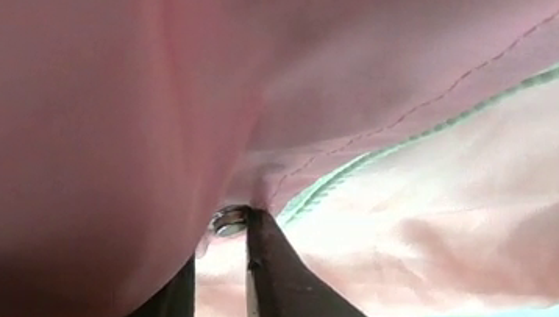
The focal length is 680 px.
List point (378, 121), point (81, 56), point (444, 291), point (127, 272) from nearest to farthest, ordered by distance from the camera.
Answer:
point (81, 56) → point (127, 272) → point (378, 121) → point (444, 291)

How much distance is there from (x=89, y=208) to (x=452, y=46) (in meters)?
0.06

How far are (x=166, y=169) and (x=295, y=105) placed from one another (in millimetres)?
28

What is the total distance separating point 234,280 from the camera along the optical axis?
7.03 inches

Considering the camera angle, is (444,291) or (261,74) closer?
(261,74)

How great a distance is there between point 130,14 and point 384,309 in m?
0.14

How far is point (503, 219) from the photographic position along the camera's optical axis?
16.3 centimetres

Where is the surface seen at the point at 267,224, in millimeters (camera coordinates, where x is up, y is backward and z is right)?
(-13, -139, -3)

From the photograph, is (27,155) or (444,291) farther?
(444,291)

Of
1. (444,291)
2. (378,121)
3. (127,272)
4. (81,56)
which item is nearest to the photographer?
(81,56)

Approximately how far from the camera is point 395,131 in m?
0.13

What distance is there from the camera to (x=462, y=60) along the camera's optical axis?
0.11m

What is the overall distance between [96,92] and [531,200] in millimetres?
113

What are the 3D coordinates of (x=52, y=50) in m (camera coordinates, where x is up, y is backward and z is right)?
(0.012, -0.071, -0.025)

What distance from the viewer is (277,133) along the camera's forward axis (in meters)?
0.12

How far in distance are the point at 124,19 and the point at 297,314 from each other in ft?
0.15

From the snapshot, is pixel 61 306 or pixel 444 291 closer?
pixel 61 306

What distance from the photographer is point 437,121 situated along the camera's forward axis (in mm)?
125

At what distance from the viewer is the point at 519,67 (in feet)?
0.37

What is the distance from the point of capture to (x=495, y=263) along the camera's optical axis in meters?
0.18

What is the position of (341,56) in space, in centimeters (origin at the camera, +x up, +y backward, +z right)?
(1.6, -10.4, 0.9)

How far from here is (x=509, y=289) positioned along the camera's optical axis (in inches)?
7.28

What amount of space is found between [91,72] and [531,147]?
0.308 feet
